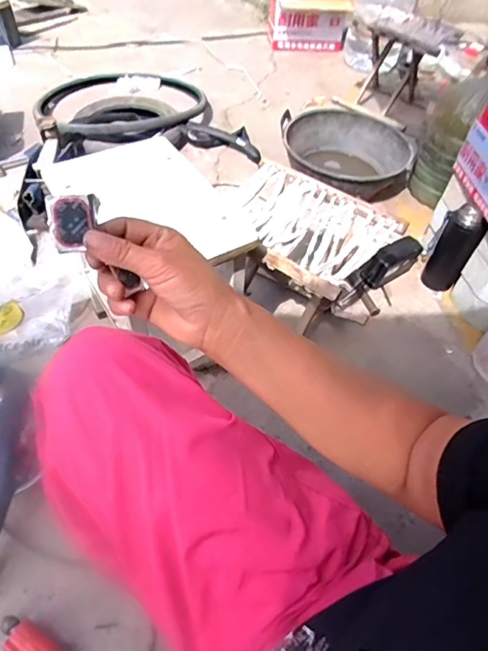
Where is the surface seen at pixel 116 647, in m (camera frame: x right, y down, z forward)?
(-0.185, 0.469, 0.659)

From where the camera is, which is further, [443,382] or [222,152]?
[222,152]

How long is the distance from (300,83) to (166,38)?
0.72 metres

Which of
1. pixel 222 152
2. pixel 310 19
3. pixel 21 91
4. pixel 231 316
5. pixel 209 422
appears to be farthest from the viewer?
pixel 310 19

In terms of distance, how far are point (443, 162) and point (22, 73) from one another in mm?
1573

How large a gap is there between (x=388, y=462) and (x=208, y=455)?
0.497 feet

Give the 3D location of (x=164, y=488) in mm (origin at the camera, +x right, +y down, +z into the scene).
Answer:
(-67, 136, 377)

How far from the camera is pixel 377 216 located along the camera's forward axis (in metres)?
0.83

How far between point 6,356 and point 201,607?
0.69 metres

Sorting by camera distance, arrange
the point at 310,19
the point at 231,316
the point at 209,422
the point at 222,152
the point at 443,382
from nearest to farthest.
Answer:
the point at 231,316
the point at 209,422
the point at 443,382
the point at 222,152
the point at 310,19

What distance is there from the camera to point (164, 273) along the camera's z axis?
1.107 feet

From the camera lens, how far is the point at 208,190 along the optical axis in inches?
33.01

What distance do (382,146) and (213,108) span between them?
2.169 ft

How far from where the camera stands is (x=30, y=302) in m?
0.97

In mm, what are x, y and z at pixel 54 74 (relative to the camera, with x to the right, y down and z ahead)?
(-735, -969, 1752)

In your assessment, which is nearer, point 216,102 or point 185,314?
point 185,314

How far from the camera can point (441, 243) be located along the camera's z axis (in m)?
1.06

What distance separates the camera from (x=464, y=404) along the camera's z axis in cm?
92.5

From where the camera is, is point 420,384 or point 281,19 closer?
point 420,384

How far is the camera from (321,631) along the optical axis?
0.24 metres

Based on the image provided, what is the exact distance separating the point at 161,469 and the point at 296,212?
57.3cm

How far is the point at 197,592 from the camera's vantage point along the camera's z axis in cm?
40.8

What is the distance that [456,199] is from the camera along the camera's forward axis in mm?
1052
